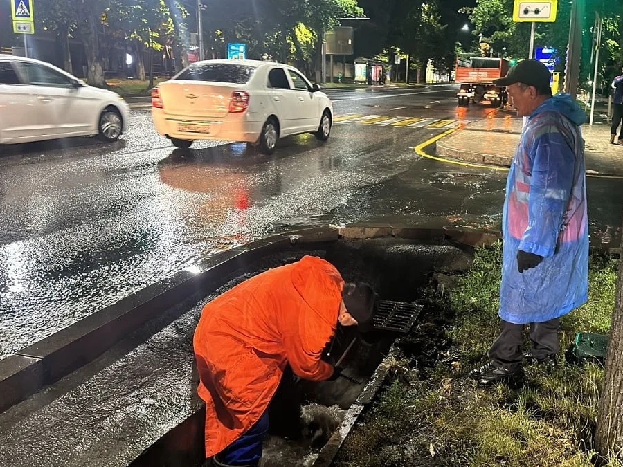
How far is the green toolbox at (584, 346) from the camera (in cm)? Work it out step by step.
Endpoints: (566, 351), (607, 351)
Physical span ≈ 23.9 cm
Span in the image = 607 − 566 = 41 px
Focal length ≈ 630 px
Depth = focal length × physical span ÷ span in the image = 630 × 23.9 ÷ 41 = 367.2 cm
